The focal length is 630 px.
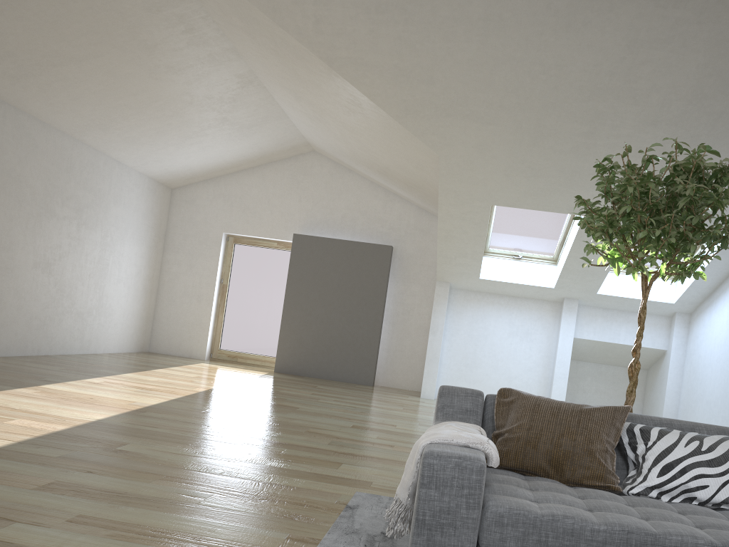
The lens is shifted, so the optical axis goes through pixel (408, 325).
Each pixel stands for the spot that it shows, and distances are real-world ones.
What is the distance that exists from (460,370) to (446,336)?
0.54m

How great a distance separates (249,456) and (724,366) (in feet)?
19.8

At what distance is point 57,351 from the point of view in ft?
26.9

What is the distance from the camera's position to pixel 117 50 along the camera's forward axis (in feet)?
20.8

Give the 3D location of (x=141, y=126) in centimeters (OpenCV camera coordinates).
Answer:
(-342, -256, 810)

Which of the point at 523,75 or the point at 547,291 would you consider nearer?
the point at 523,75

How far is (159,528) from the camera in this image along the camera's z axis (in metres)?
2.49

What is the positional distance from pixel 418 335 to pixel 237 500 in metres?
7.33

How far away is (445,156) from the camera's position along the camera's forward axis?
6.55 metres

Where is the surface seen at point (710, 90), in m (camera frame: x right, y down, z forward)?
(2.49, -1.94, 5.21)

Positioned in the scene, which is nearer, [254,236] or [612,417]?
[612,417]

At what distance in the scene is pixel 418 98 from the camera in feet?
19.2

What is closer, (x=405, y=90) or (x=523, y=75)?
(x=523, y=75)

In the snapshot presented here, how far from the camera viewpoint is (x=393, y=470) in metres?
4.12

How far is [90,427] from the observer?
4141 millimetres

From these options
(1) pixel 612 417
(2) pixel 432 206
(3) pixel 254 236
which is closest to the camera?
(1) pixel 612 417

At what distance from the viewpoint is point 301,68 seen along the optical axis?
6.20 meters

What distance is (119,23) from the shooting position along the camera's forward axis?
5.91 metres

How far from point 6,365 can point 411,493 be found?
6.07 metres

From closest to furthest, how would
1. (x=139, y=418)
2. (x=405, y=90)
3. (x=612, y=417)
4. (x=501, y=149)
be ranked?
(x=612, y=417) < (x=139, y=418) < (x=405, y=90) < (x=501, y=149)

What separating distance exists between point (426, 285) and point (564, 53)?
5447 mm

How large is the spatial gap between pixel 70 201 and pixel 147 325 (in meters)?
2.87

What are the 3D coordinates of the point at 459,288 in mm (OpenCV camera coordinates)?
(758, -549, 9336)
